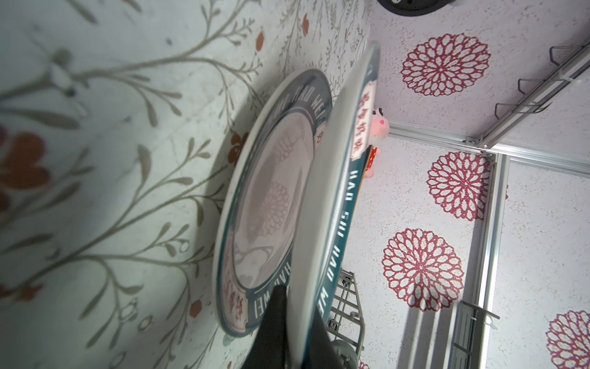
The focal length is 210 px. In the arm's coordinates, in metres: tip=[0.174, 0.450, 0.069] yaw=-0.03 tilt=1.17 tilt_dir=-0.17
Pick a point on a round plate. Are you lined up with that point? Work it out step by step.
Round plate: pixel (324, 205)
Spot straight below the gripper: (210, 261)
Offset right in the picture ≈ 0.004 m
Offset up in the picture ≈ 0.051 m
Picture right, in the arm's axes = (cos(yaw), sin(yaw)) = (cos(-0.03), sin(-0.03)) = (1.000, -0.030)
Picture up, in the arm's axes = (-sin(yaw), cos(yaw)) = (0.030, 1.000)
Move = offset right × picture right + offset up × picture up = 0.004 × (1.000, -0.030) + 0.051 × (0.030, 1.000) = (0.006, 0.051) m
Goal = tip + move = (0.174, 0.450) + (0.006, 0.051) = (0.180, 0.501) m
Length of the move = √(0.006² + 0.051²) = 0.051 m
Lined up (within 0.02 m)? 0.051 ≥ 0.02, so no
